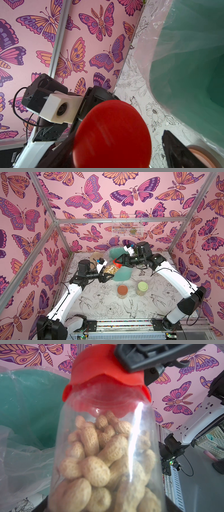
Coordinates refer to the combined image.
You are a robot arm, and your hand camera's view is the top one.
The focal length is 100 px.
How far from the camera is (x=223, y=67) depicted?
25.3cm

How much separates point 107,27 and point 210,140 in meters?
0.651

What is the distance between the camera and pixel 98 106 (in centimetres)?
8.8

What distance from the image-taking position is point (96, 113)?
0.084m

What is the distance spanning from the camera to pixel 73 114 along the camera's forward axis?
0.189 meters

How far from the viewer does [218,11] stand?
0.164 meters

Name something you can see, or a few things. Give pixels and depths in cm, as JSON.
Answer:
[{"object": "red lid", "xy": [113, 136], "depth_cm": 7.9}]

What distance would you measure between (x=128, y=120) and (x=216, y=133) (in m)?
0.093

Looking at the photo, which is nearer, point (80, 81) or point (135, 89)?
point (135, 89)

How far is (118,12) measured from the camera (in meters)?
0.603

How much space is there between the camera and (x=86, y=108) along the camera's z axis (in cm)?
19.9

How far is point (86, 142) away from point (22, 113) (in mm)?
714

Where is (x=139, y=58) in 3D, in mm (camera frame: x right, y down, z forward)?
(51, -44, 177)

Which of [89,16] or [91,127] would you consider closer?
[91,127]

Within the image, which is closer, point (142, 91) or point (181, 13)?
point (181, 13)

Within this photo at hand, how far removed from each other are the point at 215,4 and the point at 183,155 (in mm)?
236

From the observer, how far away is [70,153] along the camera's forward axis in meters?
0.085

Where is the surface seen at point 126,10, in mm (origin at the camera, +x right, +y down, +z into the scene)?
(98, -442, 617)
